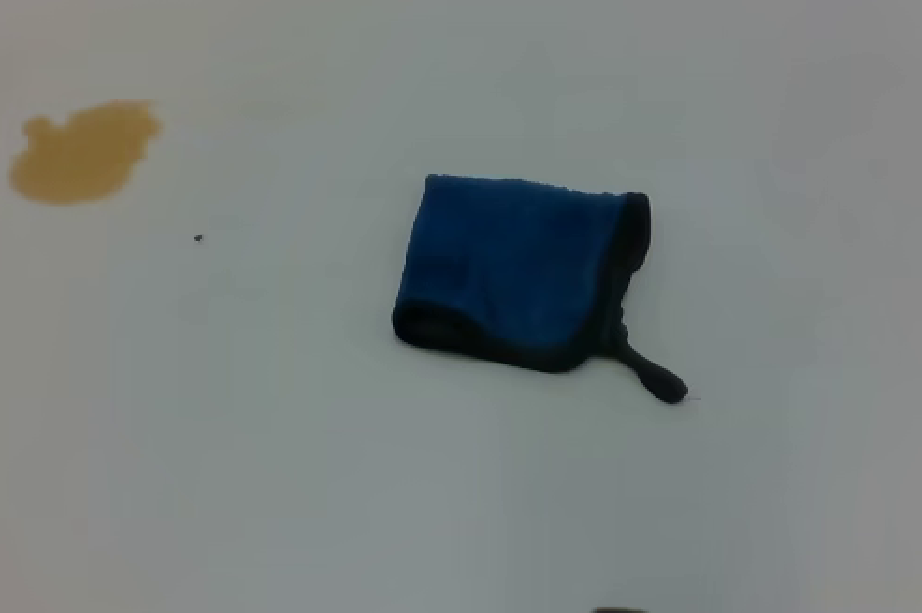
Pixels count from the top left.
the stain near (81, 148) width across	78 millimeters
the stain near (81, 148) depth value	617 millimeters
spatial distance the rag near (522, 277) to the stain near (81, 148)	253 millimeters
